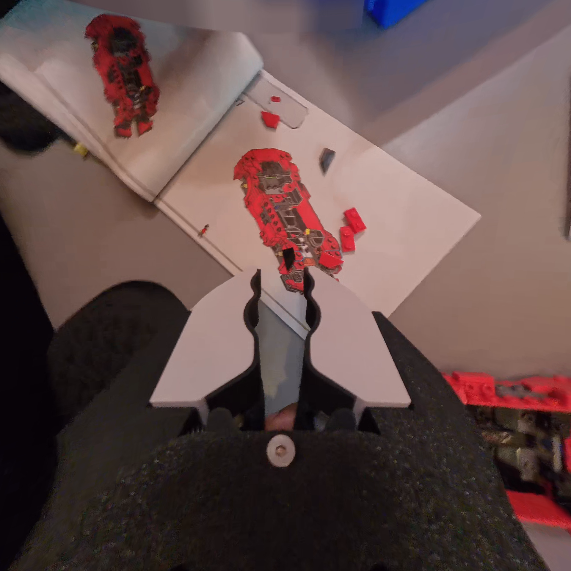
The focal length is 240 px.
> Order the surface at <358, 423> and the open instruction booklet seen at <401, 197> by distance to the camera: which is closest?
The surface at <358, 423> is closest.
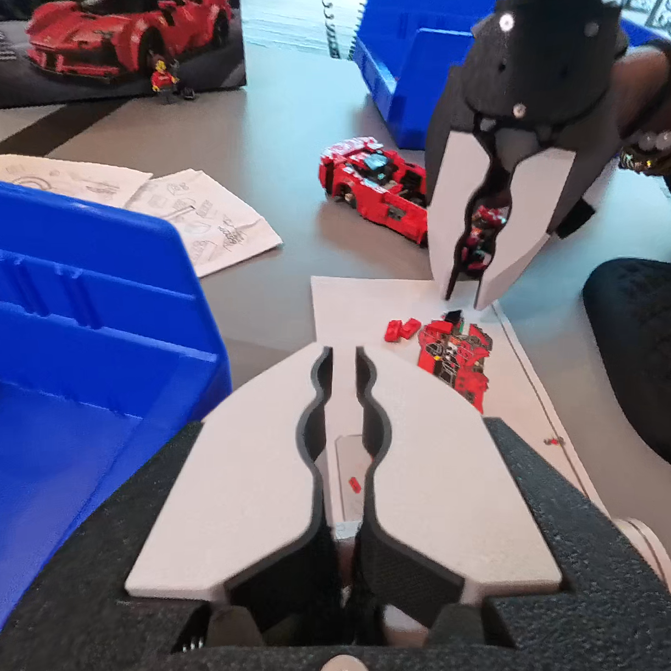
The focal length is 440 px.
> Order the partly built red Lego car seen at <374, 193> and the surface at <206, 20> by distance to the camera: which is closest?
The partly built red Lego car seen at <374, 193> is closest.
